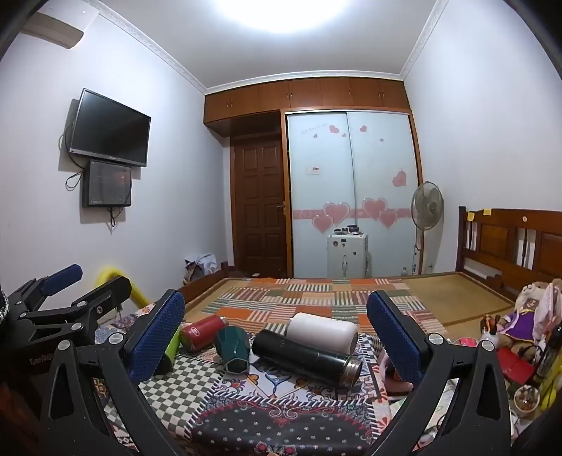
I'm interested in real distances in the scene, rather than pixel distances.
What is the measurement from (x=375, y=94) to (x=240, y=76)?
1.641m

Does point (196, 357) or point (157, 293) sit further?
point (157, 293)

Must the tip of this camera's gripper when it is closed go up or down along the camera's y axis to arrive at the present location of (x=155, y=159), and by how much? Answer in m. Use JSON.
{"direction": "up", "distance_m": 0.684}

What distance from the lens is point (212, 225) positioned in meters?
2.751

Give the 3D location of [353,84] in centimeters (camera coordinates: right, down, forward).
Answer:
(93.3, -174.5, 200.3)

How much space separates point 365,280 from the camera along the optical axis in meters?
1.401

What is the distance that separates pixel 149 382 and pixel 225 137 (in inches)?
129.45

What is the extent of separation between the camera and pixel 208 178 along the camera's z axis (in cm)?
263.4

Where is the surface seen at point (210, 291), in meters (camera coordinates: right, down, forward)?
(-0.415, 0.383, 1.328)

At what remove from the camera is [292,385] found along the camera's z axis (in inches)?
12.05

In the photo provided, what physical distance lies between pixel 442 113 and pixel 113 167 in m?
2.632

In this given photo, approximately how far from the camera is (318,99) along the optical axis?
211.8cm

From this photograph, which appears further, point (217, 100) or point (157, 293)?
point (217, 100)

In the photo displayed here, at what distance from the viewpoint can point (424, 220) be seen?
1.551m

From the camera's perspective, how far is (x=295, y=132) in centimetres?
226.3

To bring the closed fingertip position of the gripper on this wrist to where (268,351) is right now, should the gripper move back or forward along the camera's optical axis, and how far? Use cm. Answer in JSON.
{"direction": "forward", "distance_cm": 23.1}

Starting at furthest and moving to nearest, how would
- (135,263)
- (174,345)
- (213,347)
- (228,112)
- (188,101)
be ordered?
(228,112), (188,101), (135,263), (213,347), (174,345)

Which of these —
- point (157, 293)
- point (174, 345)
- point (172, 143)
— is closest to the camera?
point (174, 345)

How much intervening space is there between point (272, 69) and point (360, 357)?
2.742m

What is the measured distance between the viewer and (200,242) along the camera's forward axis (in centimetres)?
242.9

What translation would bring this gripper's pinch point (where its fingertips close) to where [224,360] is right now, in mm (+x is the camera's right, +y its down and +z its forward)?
(-91, 194, 206)

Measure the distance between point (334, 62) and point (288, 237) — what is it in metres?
2.113

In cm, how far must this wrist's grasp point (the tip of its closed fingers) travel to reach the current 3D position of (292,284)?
135.6

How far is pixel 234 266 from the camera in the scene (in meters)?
3.184

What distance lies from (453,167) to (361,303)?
4.639 feet

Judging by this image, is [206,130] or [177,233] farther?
[206,130]

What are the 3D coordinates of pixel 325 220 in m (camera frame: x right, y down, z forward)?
(0.548, -0.125, 2.279)
